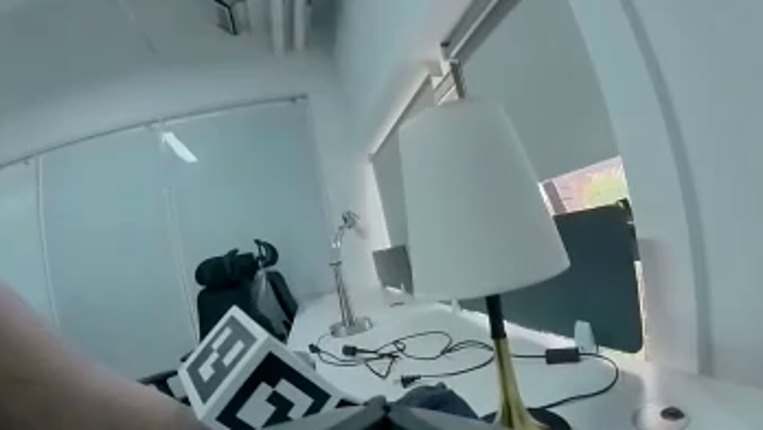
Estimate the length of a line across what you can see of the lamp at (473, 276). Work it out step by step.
Real size ≈ 13.2 cm
Endpoints: (424, 296), (561, 243)
Apparent size = sqrt((561 - 424)^2 + (296 - 243)^2) = 147 px
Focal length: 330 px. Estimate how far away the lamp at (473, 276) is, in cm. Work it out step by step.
Distance from the camera = focal length * real size / apparent size = 330 * 13.2 / 147 = 29.6 cm
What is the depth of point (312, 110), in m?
2.487
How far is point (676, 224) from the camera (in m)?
0.413
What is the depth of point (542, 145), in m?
0.924
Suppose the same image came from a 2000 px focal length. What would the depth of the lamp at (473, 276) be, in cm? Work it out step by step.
Distance from the camera = focal length * real size / apparent size = 2000 * 13.2 / 147 = 179.6 cm
